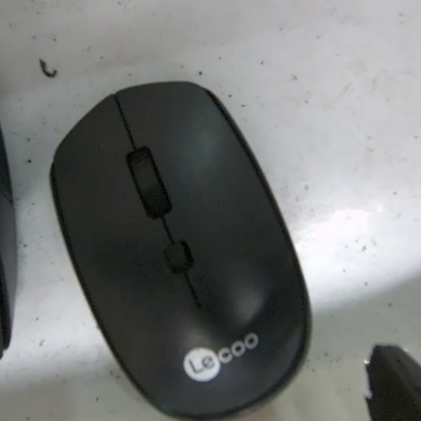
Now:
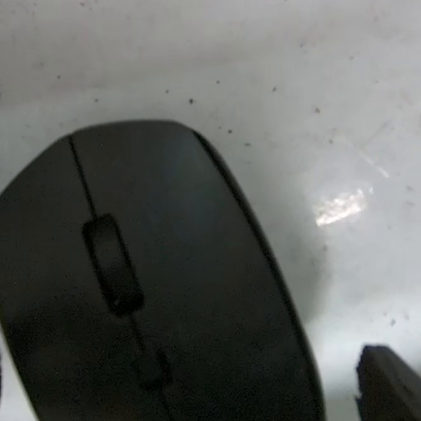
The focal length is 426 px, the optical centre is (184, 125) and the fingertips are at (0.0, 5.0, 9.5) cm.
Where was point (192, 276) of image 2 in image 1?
[204, 197]
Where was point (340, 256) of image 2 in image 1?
[319, 193]
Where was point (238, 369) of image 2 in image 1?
[242, 258]
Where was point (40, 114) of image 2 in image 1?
[88, 86]
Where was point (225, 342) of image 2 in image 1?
[230, 246]
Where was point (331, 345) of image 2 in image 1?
[315, 267]
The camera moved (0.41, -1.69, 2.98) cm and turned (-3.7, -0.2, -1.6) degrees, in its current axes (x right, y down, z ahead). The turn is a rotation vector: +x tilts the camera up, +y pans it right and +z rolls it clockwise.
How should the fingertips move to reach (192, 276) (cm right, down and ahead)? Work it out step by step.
In image 1: (204, 197)
Lens distortion: small
Without the rotation = (204, 197) rotated by (3.7, 0.2, 1.6) degrees = (204, 170)
Parallax in y = 170 - 276 = -106 px
Pixels from centre = 170 - 125 = 45 px
Depth = (focal length * move down - pixels from centre * move ahead) / parallax = (426 * (-1.69) - 45 * 2.98) / (-106) = (-719.94 - 134.1) / (-106) = -854.04 / (-106) = 8.1 cm
Right of the camera: about 0.1 cm
Down from the camera: about 2.7 cm
From the fingertips = (right, down, depth) - fingertips = (0.1, 2.7, 8.1) - (0.0, 5.0, 9.5) = (0.1, -2.3, -1.4) cm
Would closing now pinch that exact spot? no
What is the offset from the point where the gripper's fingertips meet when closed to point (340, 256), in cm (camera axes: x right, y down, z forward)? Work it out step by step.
In image 1: (319, 193)
Lens distortion: small
Without the rotation = (319, 193) rotated by (3.7, 0.2, 1.6) degrees = (318, 169)
Parallax in y = 169 - 256 = -87 px
Pixels from centre = 169 - 125 = 44 px
Depth = (focal length * move down - pixels from centre * move ahead) / parallax = (426 * (-1.69) - 44 * 2.98) / (-87) = (-719.94 - 131.12) / (-87) = -851.06 / (-87) = 9.8 cm
Right of the camera: about 3.6 cm
Down from the camera: about 2.8 cm
From the fingertips = (right, down, depth) - fingertips = (3.6, 2.8, 9.8) - (0.0, 5.0, 9.5) = (3.6, -2.2, 0.3) cm
Would closing now pinch that exact spot? no
